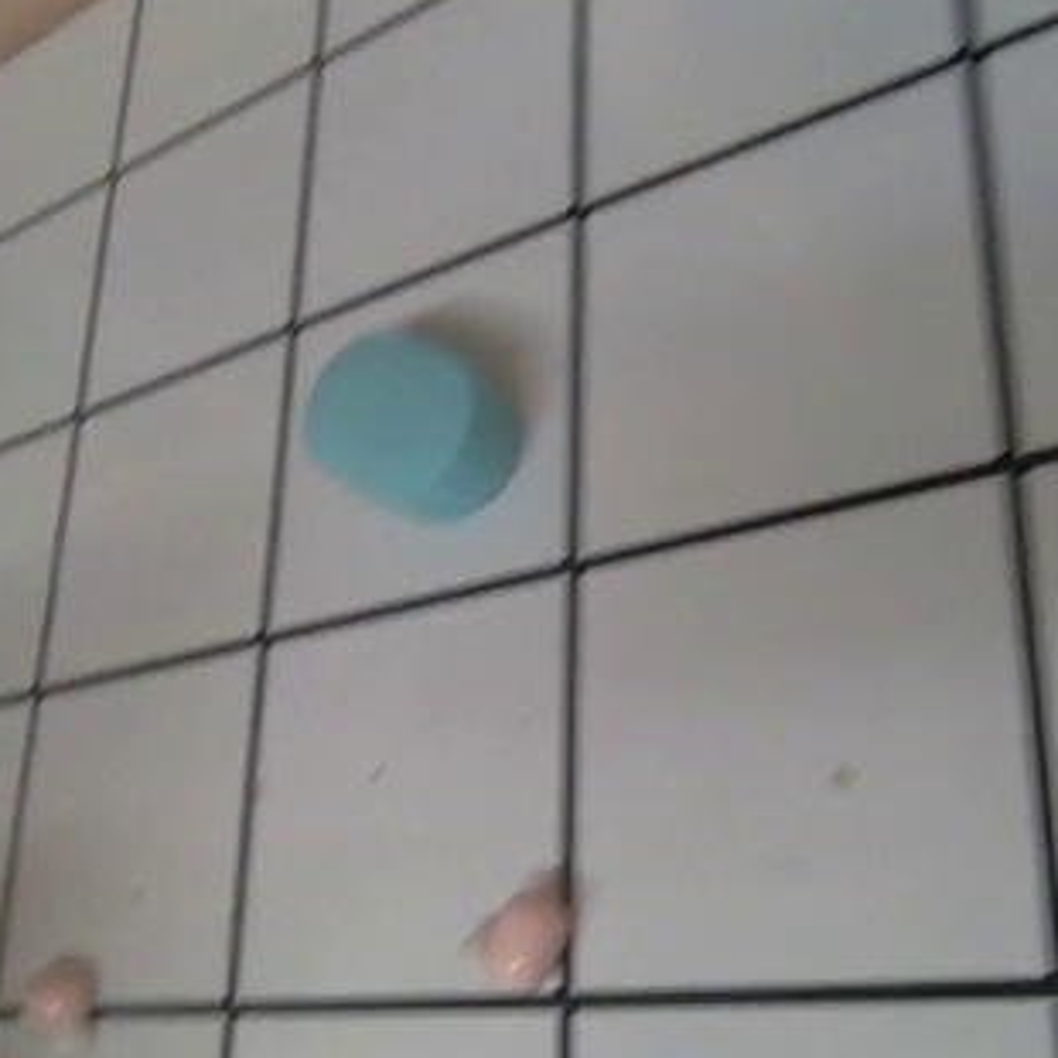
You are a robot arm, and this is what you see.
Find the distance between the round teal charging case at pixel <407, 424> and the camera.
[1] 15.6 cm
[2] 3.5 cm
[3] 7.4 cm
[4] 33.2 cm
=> 4
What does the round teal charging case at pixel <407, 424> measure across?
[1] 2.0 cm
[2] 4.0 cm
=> 2
